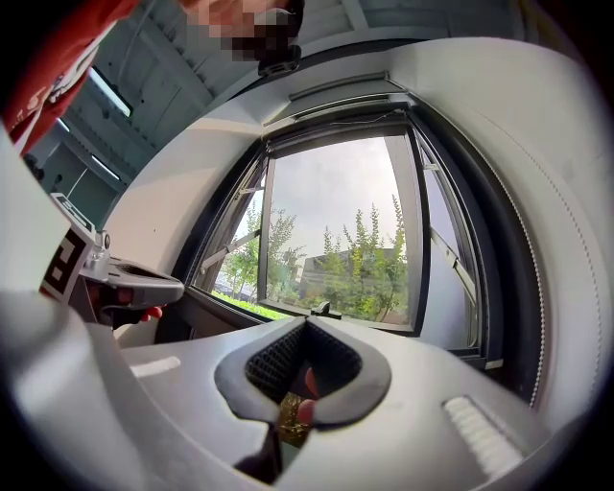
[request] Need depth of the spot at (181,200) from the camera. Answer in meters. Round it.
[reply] I'd say 0.36m.
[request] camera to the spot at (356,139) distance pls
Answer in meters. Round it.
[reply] It's about 0.54m away.
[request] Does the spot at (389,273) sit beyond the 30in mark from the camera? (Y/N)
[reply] N.
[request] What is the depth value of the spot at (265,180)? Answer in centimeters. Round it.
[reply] The camera is 69cm from the spot at (265,180).
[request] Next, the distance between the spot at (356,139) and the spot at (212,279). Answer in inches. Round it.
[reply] It's about 33in.
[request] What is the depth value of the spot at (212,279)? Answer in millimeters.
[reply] Estimated at 479mm.
